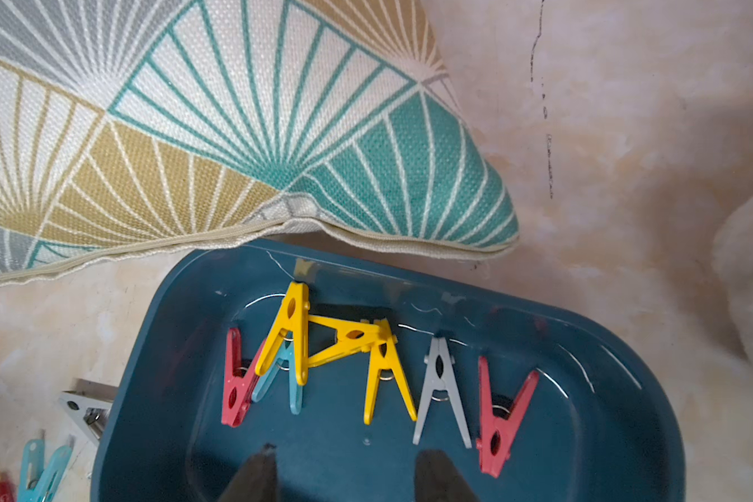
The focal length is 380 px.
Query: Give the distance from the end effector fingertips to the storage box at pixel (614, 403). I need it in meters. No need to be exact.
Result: Approximately 0.15 m
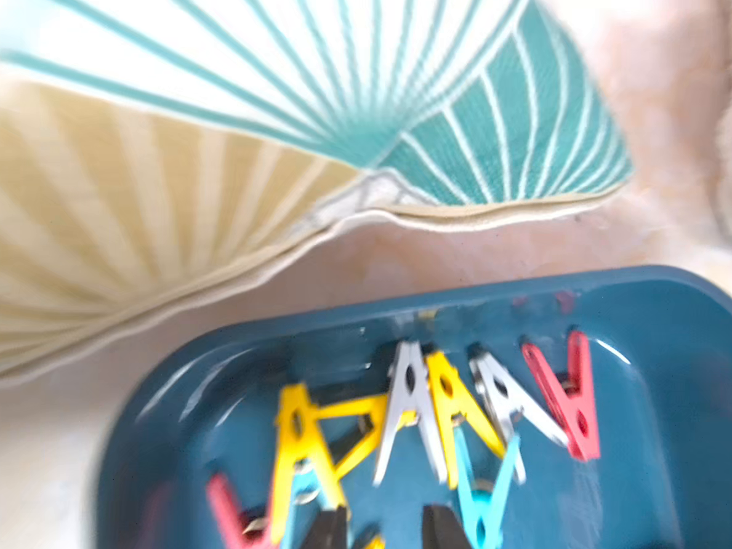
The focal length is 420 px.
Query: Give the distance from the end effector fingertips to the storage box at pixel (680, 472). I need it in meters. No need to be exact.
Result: Approximately 0.19 m
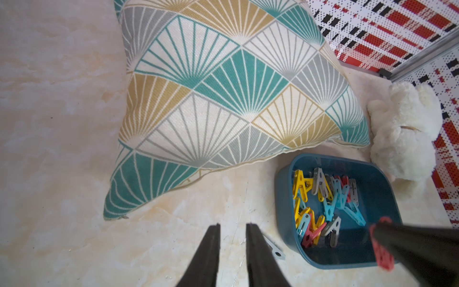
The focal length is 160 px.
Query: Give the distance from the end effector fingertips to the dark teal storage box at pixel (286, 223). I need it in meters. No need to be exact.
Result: Approximately 0.20 m
